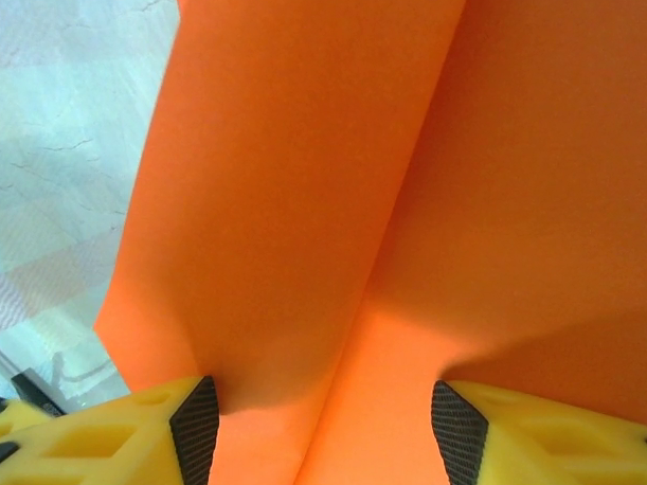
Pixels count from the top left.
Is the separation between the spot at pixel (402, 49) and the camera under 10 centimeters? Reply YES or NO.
YES.
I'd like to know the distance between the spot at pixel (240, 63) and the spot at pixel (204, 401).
Roughly 67 millimeters.
